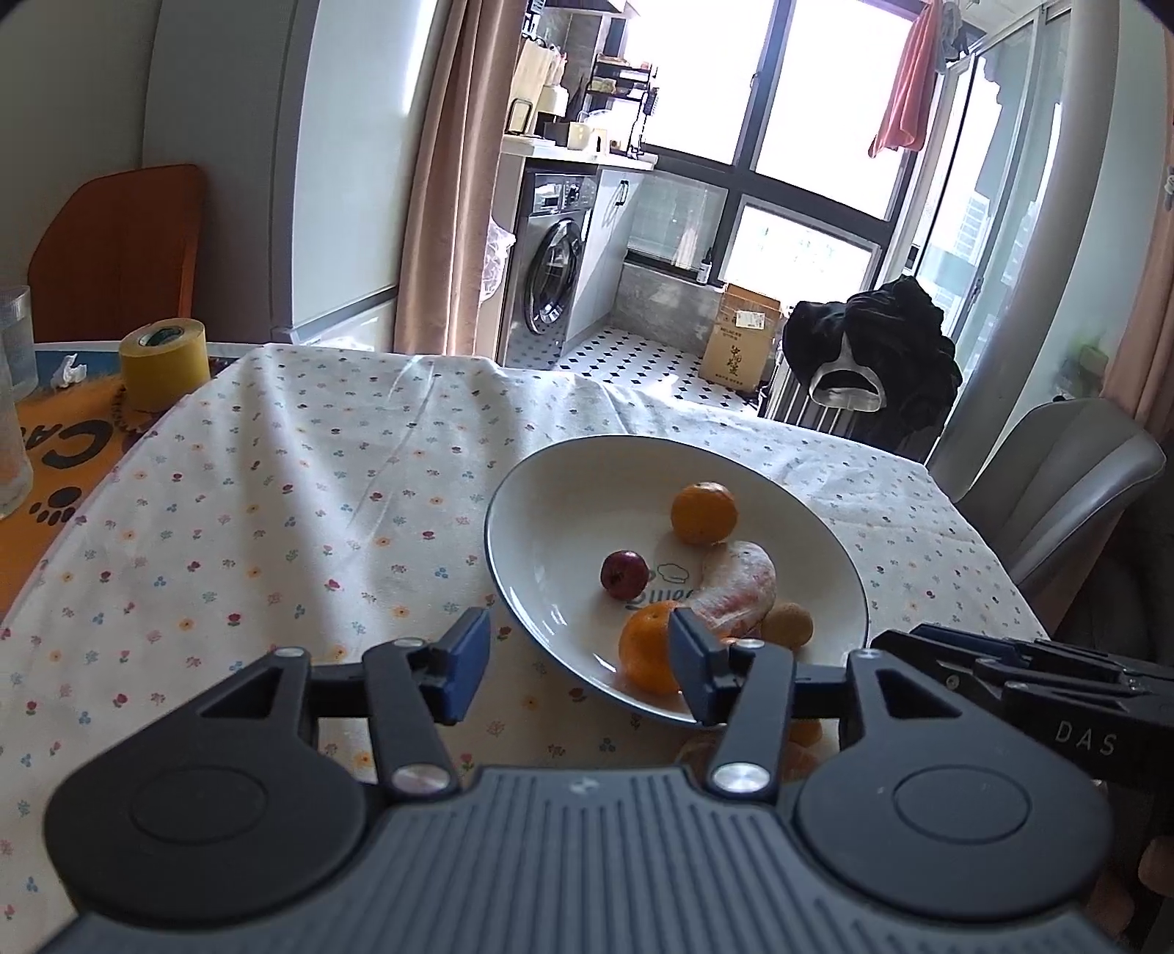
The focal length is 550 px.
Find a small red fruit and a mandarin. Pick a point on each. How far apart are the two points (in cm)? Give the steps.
Small red fruit: pixel (624, 574), depth ≈ 27.3 cm
Mandarin: pixel (703, 512), depth ≈ 31.3 cm
Difference in the image plane ≈ 5.7 cm
Depth difference = 31.3 − 27.3 = 4.0 cm
Total distance = √(difference in the image plane² + depth difference²) = √(5.7² + 4.0²) = 7.0 cm
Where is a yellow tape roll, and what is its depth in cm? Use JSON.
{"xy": [162, 363], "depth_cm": 31.9}
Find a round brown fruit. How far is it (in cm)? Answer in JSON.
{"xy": [787, 626], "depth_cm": 25.7}
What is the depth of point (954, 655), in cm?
14.9
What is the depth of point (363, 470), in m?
0.33
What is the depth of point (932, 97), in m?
1.28
